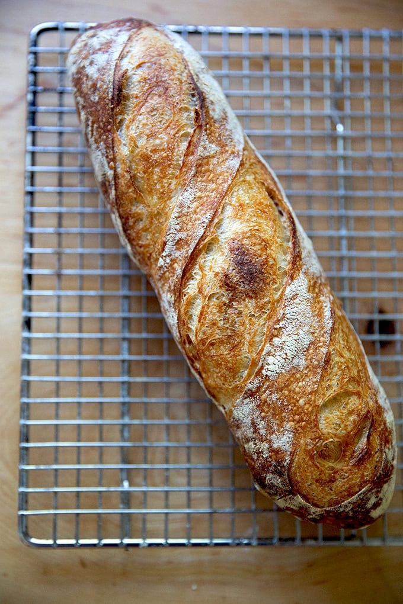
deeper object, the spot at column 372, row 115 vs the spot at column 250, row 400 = The spot at column 372, row 115
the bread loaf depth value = 42 centimeters
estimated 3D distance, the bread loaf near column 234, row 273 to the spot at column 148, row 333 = 9 centimeters
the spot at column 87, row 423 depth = 47 centimeters
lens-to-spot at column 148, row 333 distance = 48 centimeters
